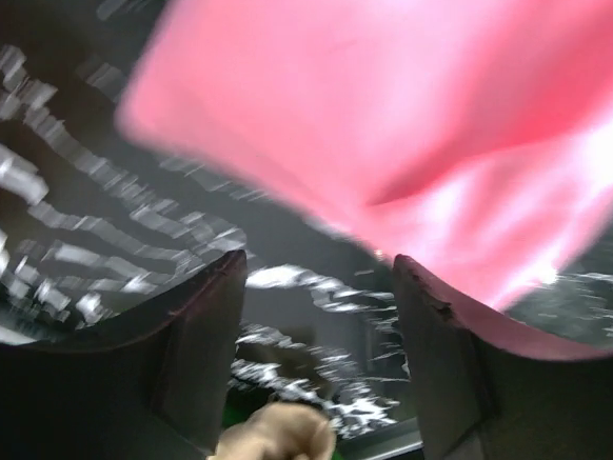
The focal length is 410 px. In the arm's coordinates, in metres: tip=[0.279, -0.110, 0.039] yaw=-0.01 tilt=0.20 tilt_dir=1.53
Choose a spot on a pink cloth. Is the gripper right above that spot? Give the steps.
Pink cloth: at (455, 107)
Where the gripper would land: (320, 213)
Gap right in the image ≈ 0.046 m
Gap up in the image ≈ 0.049 m
Image right, in the arm's axes = (cos(yaw), sin(yaw)) = (cos(-0.01), sin(-0.01)) = (1.000, -0.010)
Image up, in the arm's axes = (-sin(yaw), cos(yaw)) = (0.010, 1.000)
Move = gap right · image right + gap up · image up = 0.046 · (1.000, -0.010) + 0.049 · (0.010, 1.000) = (0.046, 0.049) m
Target = tip + move = (0.279, -0.110) + (0.046, 0.049) = (0.325, -0.061) m
Distance to move = √(0.046² + 0.049²) = 0.067 m
Lined up (within 0.02 m)? 0.067 ≥ 0.02, so no
